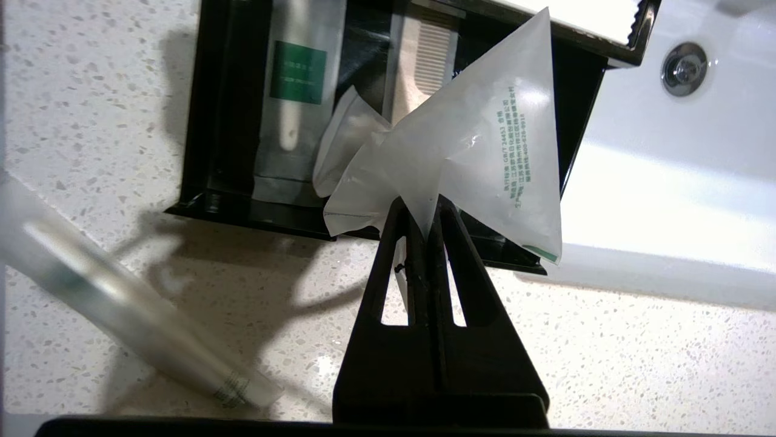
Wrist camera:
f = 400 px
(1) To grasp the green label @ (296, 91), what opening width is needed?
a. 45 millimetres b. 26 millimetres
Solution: b
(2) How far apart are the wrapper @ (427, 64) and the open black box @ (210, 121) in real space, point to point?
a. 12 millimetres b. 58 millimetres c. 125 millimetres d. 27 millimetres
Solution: c
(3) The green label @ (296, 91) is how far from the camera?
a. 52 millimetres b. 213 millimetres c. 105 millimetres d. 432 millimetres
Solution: b
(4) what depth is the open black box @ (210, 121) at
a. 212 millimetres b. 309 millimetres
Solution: a
